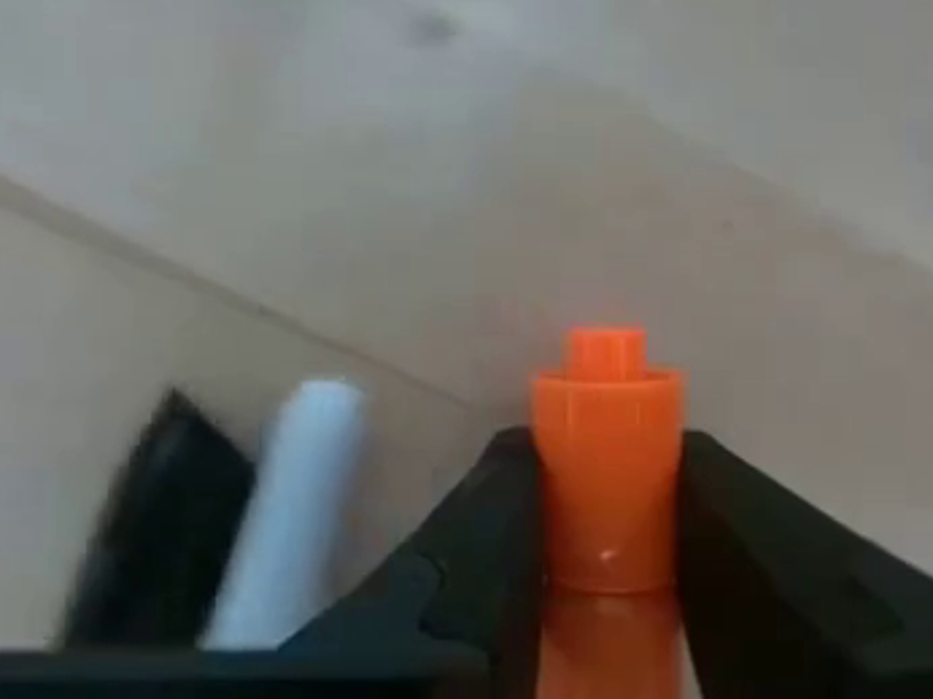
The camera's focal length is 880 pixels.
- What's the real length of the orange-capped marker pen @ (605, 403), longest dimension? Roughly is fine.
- around 1 inch
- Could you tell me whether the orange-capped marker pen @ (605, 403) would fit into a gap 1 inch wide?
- yes
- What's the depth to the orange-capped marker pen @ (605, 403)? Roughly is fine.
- around 4 inches
